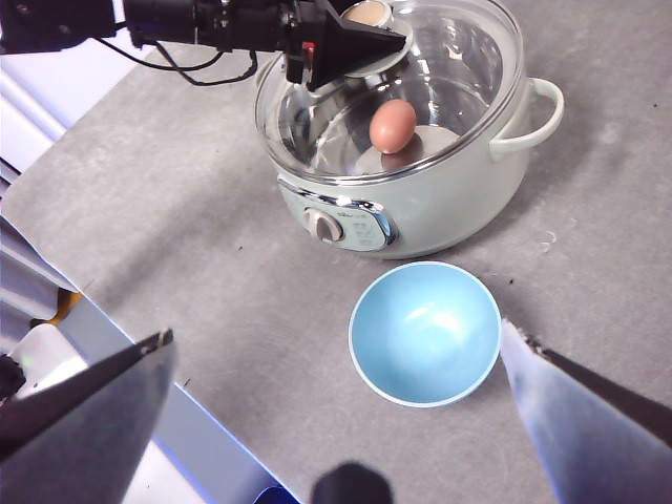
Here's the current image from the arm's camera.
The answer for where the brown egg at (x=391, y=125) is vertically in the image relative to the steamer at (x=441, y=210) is up.
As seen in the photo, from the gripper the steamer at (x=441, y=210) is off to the right.
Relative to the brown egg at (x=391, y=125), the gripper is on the left.
